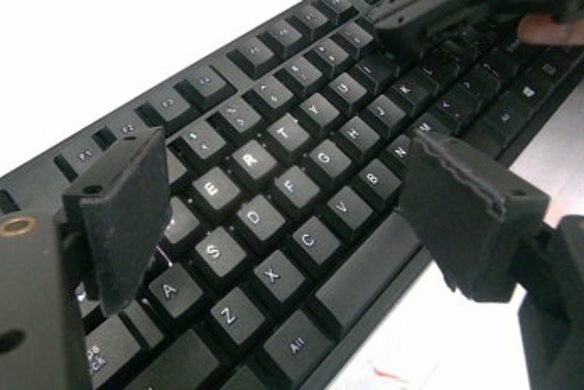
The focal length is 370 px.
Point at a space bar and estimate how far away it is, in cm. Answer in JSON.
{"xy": [362, 277], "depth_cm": 12.8}
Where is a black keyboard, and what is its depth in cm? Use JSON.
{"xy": [292, 259], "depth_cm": 13.1}
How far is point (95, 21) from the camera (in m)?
0.191
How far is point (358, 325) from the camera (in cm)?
12.5
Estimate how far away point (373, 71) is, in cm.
16.8
